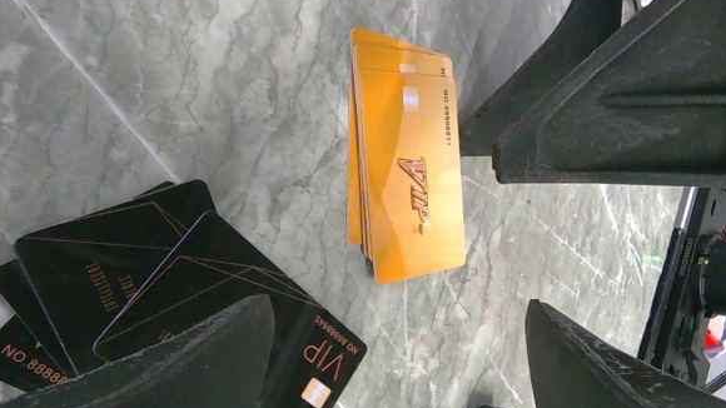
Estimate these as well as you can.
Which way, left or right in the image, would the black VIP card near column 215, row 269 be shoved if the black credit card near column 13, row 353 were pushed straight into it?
right
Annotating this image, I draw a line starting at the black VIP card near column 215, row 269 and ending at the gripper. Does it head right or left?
right
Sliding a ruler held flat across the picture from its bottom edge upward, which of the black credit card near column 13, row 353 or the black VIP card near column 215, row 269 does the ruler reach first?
the black credit card
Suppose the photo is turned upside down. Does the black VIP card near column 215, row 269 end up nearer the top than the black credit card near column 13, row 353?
no
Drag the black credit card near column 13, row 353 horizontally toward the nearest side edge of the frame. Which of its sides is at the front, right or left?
left
